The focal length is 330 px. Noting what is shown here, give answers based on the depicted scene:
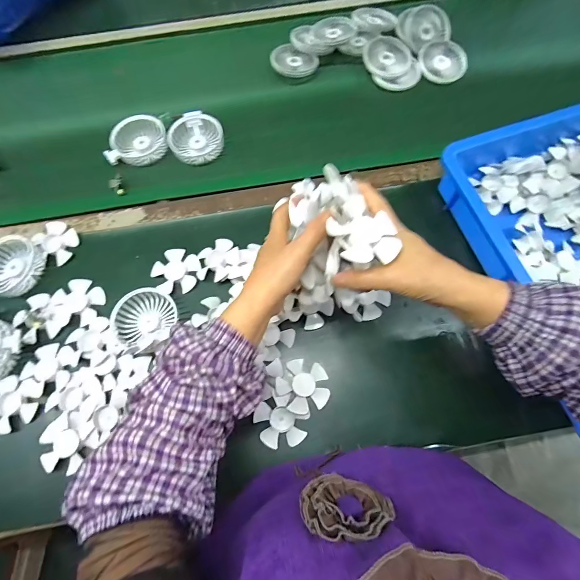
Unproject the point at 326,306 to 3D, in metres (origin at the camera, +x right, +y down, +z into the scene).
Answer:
(0.052, 0.025, 0.481)

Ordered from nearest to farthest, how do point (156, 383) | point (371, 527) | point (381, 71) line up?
point (371, 527) < point (156, 383) < point (381, 71)

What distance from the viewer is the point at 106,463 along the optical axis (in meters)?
0.27

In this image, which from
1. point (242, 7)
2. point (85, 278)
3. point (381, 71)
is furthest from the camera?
point (242, 7)

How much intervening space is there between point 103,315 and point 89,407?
0.13 m

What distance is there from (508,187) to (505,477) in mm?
632

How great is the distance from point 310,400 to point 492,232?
331 mm

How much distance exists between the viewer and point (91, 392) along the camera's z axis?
0.44 m

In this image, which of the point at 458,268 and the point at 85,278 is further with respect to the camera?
the point at 85,278

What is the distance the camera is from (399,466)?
35.3 centimetres

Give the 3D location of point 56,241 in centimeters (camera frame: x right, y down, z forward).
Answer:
(-36.8, -7.7, 52.3)

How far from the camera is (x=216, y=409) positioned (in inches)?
11.44

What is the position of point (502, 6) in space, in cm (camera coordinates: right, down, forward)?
(47.6, -63.5, 74.3)

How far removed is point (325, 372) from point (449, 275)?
0.22 metres

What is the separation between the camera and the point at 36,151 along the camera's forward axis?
628 millimetres

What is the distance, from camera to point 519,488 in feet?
2.41

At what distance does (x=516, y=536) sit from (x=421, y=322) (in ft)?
0.93

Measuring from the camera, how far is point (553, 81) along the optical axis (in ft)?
2.23

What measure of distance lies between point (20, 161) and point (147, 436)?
0.63 metres

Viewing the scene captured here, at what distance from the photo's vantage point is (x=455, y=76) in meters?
0.64

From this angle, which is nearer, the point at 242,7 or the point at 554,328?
the point at 554,328

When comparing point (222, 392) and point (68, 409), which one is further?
point (68, 409)

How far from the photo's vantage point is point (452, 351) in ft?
1.57
